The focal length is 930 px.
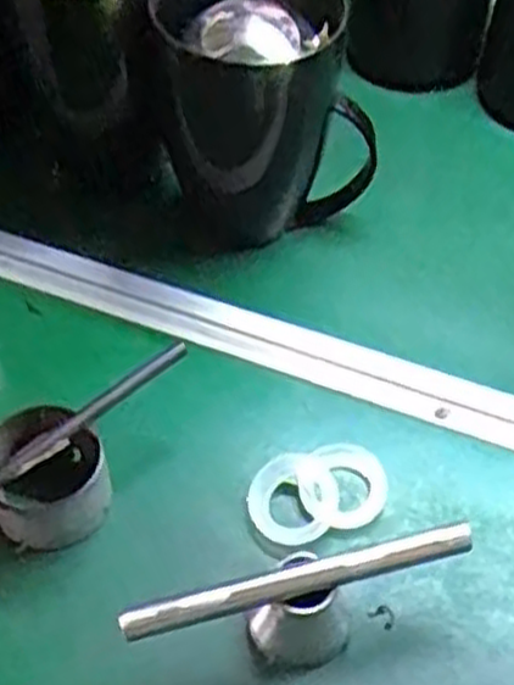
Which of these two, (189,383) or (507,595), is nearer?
(507,595)

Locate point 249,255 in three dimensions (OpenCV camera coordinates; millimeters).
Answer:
(-6, -71, 786)

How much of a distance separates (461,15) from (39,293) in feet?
1.474

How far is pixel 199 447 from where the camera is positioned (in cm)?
62.9

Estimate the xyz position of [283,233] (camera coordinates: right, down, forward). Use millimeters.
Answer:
(22, -88, 771)

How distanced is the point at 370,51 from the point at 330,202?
0.191 metres

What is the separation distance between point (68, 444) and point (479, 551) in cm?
26.6

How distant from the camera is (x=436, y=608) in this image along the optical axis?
55.8 cm

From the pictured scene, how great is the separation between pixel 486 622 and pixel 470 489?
0.095 meters

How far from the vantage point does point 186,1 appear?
67.0 cm

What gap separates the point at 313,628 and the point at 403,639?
0.069m

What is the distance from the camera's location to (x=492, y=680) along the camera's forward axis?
53.3cm

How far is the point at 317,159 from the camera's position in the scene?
0.713 metres

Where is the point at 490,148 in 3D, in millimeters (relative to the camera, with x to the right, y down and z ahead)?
(216, -178, 875)

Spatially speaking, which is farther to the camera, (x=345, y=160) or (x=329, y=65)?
(x=345, y=160)

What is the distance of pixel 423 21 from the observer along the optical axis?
2.843 ft

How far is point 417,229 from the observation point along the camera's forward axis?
0.810 metres

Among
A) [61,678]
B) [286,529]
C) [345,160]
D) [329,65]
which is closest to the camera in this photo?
[61,678]

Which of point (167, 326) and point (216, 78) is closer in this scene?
point (216, 78)

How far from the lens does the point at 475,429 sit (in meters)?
0.656

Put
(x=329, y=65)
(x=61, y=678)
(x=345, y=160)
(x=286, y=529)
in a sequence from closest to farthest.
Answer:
(x=61, y=678) < (x=286, y=529) < (x=329, y=65) < (x=345, y=160)

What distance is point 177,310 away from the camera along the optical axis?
2.453ft

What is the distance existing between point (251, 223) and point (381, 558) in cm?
33.3
